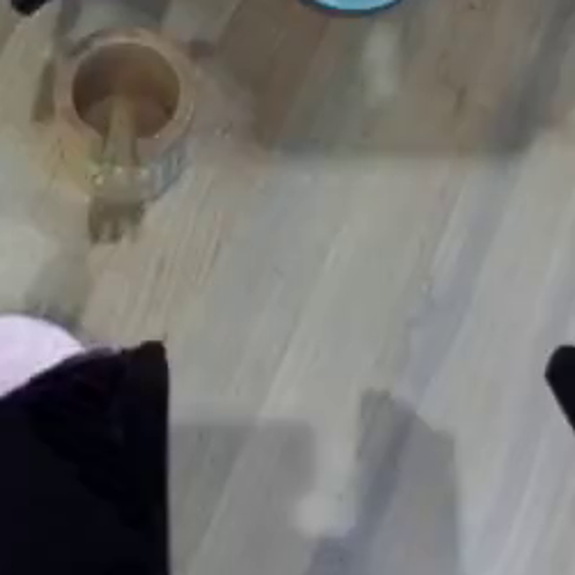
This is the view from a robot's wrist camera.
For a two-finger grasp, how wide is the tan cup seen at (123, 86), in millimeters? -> 53 mm
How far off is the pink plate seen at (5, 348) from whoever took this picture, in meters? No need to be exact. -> 0.36 m
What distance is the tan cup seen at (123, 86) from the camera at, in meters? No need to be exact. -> 0.37 m
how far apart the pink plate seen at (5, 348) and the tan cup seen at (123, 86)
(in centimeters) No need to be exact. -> 13 cm
